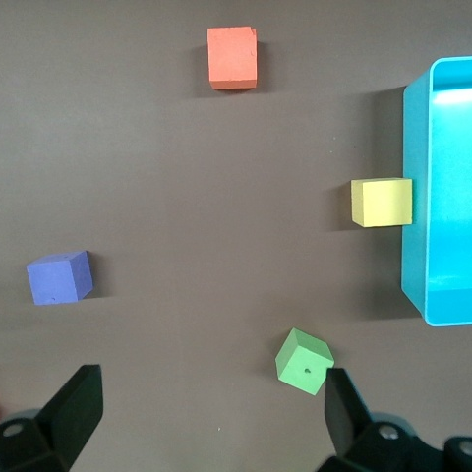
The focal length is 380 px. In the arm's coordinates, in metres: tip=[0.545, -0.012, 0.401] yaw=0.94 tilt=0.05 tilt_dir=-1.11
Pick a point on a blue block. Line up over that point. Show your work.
Blue block: at (59, 277)
Going straight down, the gripper lands at: (239, 233)
Gap right in the picture: about -0.244 m
Gap up in the picture: about -0.049 m
Picture right, in the arm's axes = (cos(yaw), sin(yaw)) = (cos(0.94), sin(0.94)) = (0.590, 0.808)
Picture up, in the arm's axes = (-sin(yaw), cos(yaw)) = (-0.808, 0.590)
Move = gap right * picture right + gap up * picture up = -0.244 * (0.590, 0.808) + (-0.049) * (-0.808, 0.590) = (-0.104, -0.226) m
New position = tip + move = (0.545, -0.012) + (-0.104, -0.226) = (0.441, -0.238) m
Distance to move = sqrt((-0.104)^2 + (-0.226)^2) = 0.249 m
Lined up before the move (within 0.02 m)? 0.249 >= 0.02, so no
